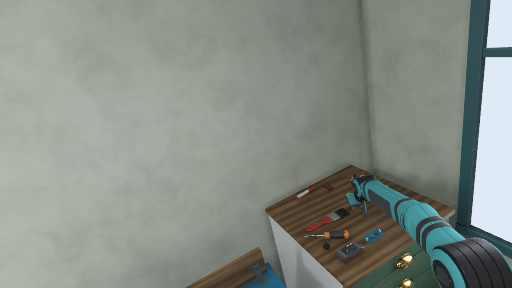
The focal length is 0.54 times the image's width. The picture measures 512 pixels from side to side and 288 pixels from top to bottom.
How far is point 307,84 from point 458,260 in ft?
3.395

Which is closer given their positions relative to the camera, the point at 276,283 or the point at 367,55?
the point at 276,283

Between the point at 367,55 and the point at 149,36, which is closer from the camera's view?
the point at 149,36

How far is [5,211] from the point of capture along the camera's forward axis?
100.2cm

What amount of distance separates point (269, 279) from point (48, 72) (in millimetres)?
1117

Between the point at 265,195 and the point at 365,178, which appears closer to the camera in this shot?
the point at 365,178

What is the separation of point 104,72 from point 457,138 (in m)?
1.504

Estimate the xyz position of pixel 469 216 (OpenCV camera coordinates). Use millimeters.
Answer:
(1008, 342, 1342)

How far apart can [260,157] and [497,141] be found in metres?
0.992

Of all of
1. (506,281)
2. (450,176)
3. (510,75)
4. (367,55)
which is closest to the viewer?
(506,281)

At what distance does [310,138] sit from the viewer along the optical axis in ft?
5.073

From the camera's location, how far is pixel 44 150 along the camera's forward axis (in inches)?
39.73

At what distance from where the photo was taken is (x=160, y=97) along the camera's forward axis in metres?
1.141

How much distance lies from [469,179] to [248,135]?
1.012 metres

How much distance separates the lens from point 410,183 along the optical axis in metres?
1.621

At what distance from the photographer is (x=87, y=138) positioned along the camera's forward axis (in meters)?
1.061

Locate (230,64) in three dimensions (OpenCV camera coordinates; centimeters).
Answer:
(-11.1, -34.6, 123.8)

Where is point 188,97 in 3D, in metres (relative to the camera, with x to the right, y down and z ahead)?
(-0.283, -0.195, 1.192)

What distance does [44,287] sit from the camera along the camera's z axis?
1.124 meters

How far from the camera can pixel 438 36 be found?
1.202 metres

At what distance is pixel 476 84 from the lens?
110.4 centimetres

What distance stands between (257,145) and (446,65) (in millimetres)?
898

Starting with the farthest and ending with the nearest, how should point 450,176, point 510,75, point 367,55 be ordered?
point 367,55 > point 450,176 > point 510,75
